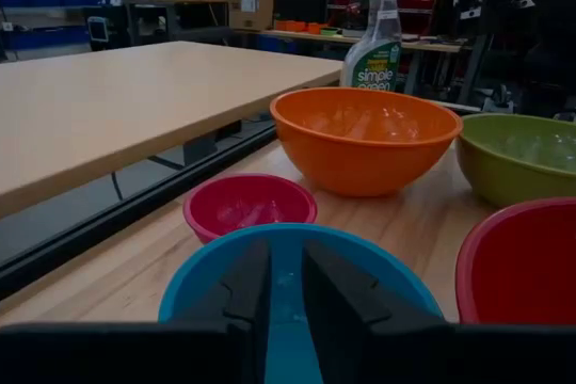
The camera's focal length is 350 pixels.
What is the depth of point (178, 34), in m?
3.075
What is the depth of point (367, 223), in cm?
37.2
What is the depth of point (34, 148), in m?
0.430
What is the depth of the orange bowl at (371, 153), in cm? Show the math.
Real size ≈ 17.7 cm
Edges: (281, 141), (450, 141)
Size in pixels = 450 - 281 = 169 px
Depth = focal length × real size / size in pixels = 350 × 17.7 / 169 = 36.7 cm
